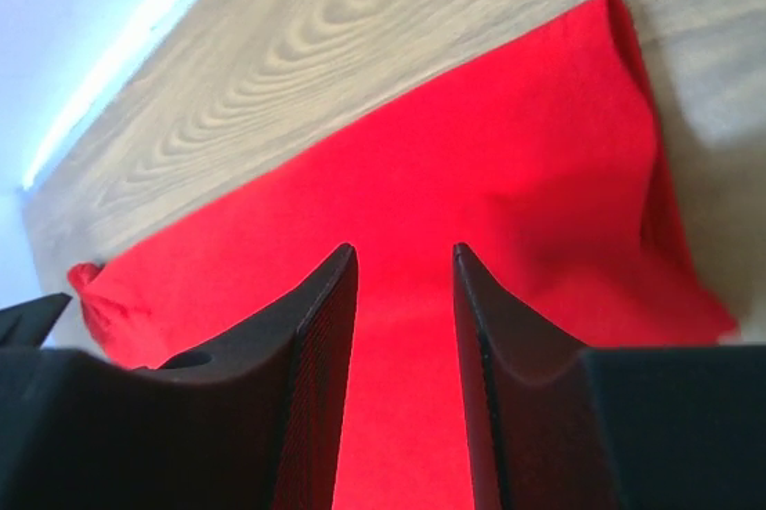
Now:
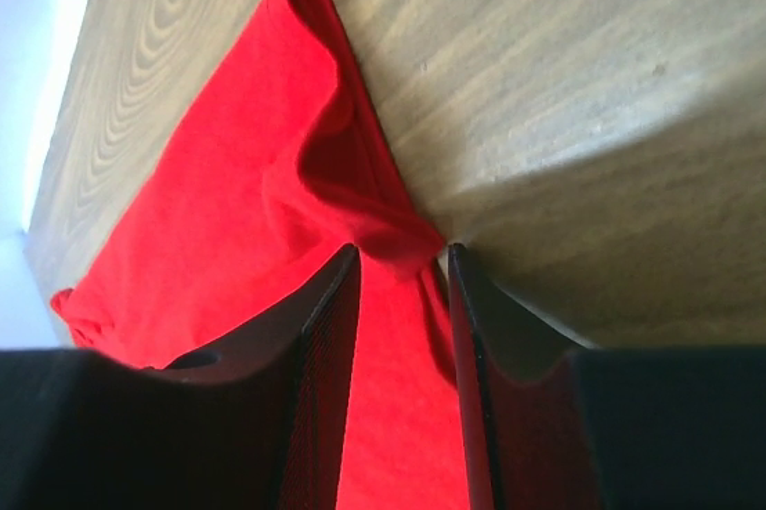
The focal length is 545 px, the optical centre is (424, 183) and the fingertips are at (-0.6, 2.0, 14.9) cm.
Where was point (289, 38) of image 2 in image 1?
[582, 73]
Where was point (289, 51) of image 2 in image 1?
[574, 87]
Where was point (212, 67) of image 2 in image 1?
[406, 77]
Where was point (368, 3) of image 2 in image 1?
[697, 57]
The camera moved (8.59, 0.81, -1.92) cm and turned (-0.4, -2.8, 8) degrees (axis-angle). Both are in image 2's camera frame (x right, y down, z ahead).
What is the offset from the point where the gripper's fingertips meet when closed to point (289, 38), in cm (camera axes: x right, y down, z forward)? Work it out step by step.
Match in image 1: (582, 73)
Lens distortion: small
Corrected for the turn = (582, 73) rotated by (0.4, 2.8, -8) degrees = (594, 44)
Disparity in x = 594 - 289 = 305 px
Pixels from centre = 594 - 424 = 170 px
Depth = (focal length * move right - pixels from centre * move ahead) / disparity = (545 * 8.59 - 170 * (-1.92)) / 305 = (4681.55 - (-326.4)) / 305 = 5007.95 / 305 = 16.4 cm
Right of the camera = (x - centre x) * depth / focal length = (289 - 424) * 16.4 / 545 = -4.1 cm
Down from the camera = (y - centre y) * depth / focal length = (38 - 183) * 16.4 / 545 = -4.4 cm
From the fingertips = (right, down, depth) - fingertips = (-4.1, -4.4, 16.4) - (-0.6, 2.0, 14.9) = (-3.5, -6.4, 1.5) cm
Between the fingers? no
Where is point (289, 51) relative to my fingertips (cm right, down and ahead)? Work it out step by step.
Match in image 1: (574, 87)
Lens distortion: small
Corrected for the turn = (574, 87) rotated by (0.4, 2.8, -8) degrees = (588, 60)
Disparity in x = 588 - 289 = 299 px
Pixels from centre = 588 - 424 = 164 px
Depth = (focal length * move right - pixels from centre * move ahead) / disparity = (545 * 8.59 - 164 * (-1.92)) / 299 = (4681.55 - (-314.88)) / 299 = 4996.43 / 299 = 16.7 cm
Right of the camera = (x - centre x) * depth / focal length = (289 - 424) * 16.7 / 545 = -4.1 cm
Down from the camera = (y - centre y) * depth / focal length = (51 - 183) * 16.7 / 545 = -4.0 cm
From the fingertips = (right, down, depth) - fingertips = (-4.1, -4.0, 16.7) - (-0.6, 2.0, 14.9) = (-3.5, -6.0, 1.8) cm
Between the fingers? no
